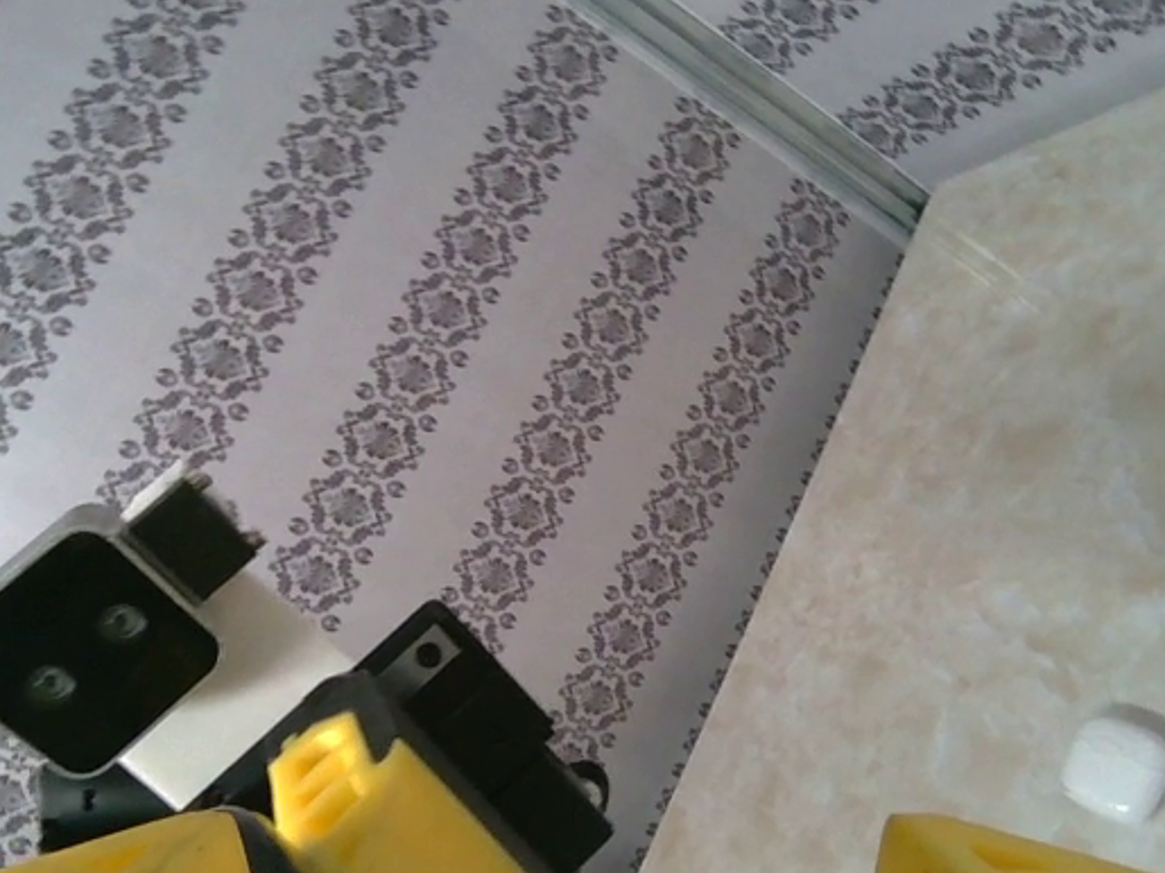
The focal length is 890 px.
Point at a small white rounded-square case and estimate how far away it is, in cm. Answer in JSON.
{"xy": [1120, 767], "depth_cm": 40.2}
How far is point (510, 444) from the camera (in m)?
0.759
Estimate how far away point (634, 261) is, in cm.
78.7
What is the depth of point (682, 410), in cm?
80.9
